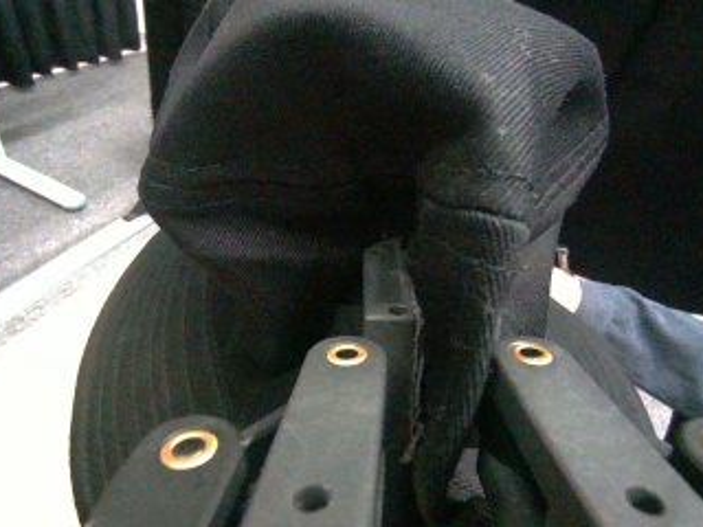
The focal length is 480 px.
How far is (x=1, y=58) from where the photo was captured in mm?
2100

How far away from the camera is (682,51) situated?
704 mm

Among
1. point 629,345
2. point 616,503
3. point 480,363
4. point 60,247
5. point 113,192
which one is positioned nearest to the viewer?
point 616,503

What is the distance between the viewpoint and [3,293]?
1.284 m

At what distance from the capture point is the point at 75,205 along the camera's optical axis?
1579 mm

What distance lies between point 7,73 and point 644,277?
2.572 meters

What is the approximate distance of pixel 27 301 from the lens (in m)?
1.273

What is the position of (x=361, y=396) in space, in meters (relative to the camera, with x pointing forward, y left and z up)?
(0.065, -0.001, -0.018)

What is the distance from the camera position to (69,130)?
1.988 meters

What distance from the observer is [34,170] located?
173.5cm

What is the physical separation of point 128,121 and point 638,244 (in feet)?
6.733

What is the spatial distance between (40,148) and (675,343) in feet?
6.919

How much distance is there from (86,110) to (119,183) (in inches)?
25.37

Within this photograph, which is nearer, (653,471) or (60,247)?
(653,471)

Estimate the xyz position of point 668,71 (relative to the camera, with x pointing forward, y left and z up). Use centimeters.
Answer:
(72.4, -49.7, 30.1)

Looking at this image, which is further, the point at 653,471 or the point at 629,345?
the point at 629,345

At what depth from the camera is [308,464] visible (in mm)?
54

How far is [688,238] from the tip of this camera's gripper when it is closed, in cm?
91.4

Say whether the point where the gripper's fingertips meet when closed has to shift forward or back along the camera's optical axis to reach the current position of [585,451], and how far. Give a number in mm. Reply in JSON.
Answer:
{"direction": "back", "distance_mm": 57}

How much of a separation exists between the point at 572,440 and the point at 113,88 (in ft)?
8.957

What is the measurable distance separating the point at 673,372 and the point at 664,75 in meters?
0.481

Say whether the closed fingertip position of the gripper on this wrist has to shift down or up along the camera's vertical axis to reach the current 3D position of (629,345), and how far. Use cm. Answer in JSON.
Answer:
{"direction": "down", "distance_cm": 9.0}

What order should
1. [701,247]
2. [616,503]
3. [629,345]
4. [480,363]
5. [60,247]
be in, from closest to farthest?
[616,503] → [480,363] → [629,345] → [701,247] → [60,247]

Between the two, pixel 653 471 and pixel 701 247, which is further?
pixel 701 247

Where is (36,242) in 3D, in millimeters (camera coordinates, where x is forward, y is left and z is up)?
(1449, 942, 63)

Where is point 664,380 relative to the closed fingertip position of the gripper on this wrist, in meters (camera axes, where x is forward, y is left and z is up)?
(0.424, -0.350, -0.129)

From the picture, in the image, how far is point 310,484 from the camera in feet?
0.168
